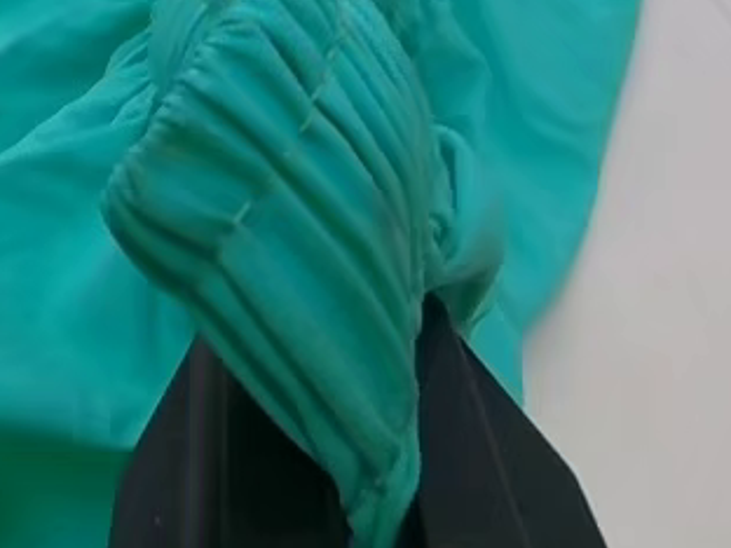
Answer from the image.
**Question:** Please compare the surface at (645, 33) and the surface at (214, 336) and say which is nearer to the camera.
**Answer:** The surface at (214, 336)

**Question:** For the log: distance between the waistband near (294, 144) and the surface at (263, 286) (millimeters)? A rough figure will do.
**Answer:** Around 10 millimetres

**Question:** Say the depth of the surface at (600, 378). Use millimeters. A rough figure will do.
**Answer:** Around 257 millimetres

**Question:** What's the z-distance of the waistband near (294, 144) from the camera (millimeters)? A rough figure will do.
**Answer:** Around 63 millimetres

**Question:** For my depth test, please say which of the surface at (525, 256) and the surface at (263, 286) is the farther object.
**Answer:** The surface at (525, 256)

